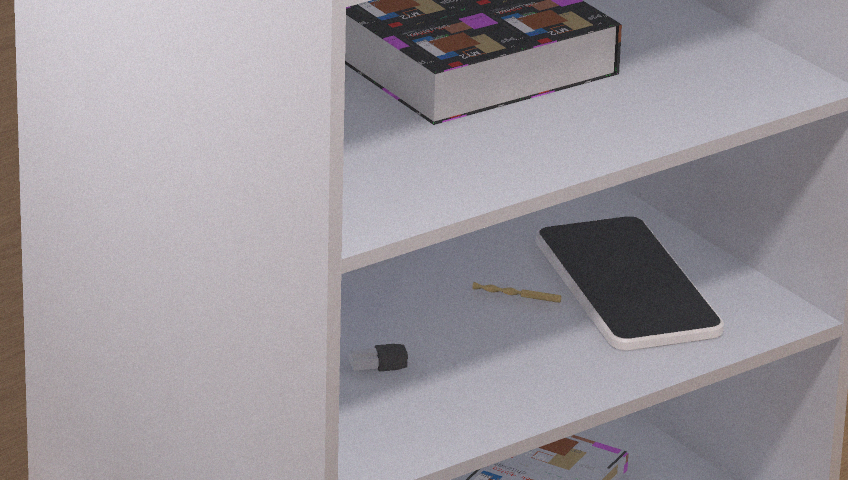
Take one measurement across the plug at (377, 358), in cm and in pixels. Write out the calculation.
Actual size ≈ 3.4 cm
Endpoints: (349, 361), (407, 355)
Size in the image = √((407 - 349)² + (361 - 355)²) = 58 px
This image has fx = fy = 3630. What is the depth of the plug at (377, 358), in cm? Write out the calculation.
Depth = focal length · actual size / size in the image = 3630 · 3.4 / 58 = 212.8 cm
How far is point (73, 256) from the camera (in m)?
2.123
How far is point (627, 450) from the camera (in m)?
2.318
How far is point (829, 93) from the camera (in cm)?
208.4
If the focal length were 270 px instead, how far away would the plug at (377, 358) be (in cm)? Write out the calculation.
Depth = focal length · actual size / size in the image = 270 · 3.4 / 58 = 15.8 cm
